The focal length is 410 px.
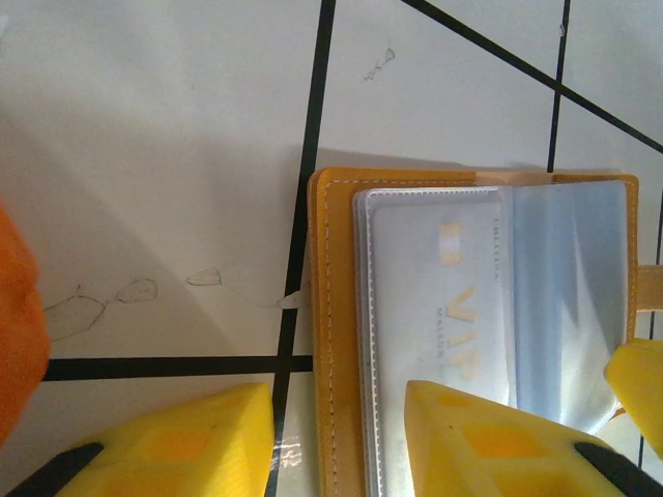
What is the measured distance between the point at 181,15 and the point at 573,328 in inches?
6.02

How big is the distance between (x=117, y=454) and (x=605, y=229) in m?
0.17

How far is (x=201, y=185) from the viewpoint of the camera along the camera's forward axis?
0.09 metres

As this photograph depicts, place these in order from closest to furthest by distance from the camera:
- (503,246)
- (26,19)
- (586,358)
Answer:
(26,19) < (503,246) < (586,358)

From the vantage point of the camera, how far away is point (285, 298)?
96 millimetres

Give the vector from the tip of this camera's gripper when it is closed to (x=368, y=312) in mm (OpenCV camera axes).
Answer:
(8, -20, 5)

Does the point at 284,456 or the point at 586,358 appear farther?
the point at 586,358

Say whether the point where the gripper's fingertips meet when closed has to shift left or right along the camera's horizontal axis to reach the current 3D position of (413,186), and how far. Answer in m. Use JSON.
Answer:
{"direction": "right", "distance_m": 0.021}

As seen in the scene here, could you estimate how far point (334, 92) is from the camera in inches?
3.96

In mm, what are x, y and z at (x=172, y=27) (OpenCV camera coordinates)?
(-31, -44, 81)

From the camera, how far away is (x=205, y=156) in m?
0.09

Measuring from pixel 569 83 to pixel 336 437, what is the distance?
0.15 m

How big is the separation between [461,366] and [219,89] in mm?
94

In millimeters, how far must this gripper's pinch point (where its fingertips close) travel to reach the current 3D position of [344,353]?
11

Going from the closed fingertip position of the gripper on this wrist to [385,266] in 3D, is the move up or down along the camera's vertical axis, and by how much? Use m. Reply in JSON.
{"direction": "up", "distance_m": 0.030}

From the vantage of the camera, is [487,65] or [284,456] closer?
[284,456]

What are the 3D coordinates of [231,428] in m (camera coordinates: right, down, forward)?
(-0.016, 0.030, 0.068)

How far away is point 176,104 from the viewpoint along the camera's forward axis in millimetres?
82

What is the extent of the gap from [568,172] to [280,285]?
127 mm

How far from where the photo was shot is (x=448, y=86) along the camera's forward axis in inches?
4.78

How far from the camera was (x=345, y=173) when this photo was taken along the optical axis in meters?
0.10

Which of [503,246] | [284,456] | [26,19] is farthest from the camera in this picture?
[503,246]

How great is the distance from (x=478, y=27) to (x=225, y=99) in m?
0.09

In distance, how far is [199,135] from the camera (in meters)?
0.08

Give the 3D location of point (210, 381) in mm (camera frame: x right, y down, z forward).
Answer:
(-25, 28, 87)

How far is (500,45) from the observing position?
13.3 centimetres

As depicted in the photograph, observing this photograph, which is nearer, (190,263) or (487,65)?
(190,263)
